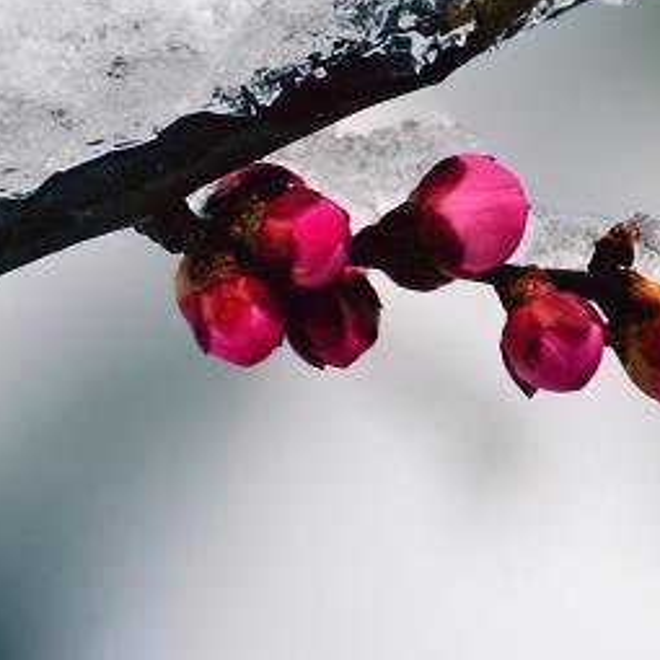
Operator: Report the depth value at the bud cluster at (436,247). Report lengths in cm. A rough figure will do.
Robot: 20 centimeters
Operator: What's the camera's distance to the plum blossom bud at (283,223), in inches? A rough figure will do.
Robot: 8 inches
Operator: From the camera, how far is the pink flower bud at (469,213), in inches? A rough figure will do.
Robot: 8 inches
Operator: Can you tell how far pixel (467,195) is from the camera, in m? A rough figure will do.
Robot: 0.20 meters
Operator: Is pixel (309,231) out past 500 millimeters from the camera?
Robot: nope
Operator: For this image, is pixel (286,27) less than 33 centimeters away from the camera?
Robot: yep
